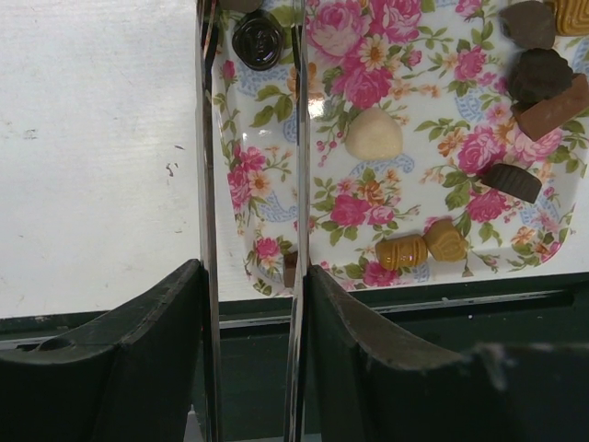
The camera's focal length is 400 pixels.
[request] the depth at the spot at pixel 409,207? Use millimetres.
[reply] About 268 mm.
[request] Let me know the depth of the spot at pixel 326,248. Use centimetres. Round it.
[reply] 28 cm.
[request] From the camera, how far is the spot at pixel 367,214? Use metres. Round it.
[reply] Close to 0.27 m.
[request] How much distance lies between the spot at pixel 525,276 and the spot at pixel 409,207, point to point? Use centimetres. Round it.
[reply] Estimated: 12 cm.
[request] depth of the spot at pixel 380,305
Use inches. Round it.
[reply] Maybe 13 in.
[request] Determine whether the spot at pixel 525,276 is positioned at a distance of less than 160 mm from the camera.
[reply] no
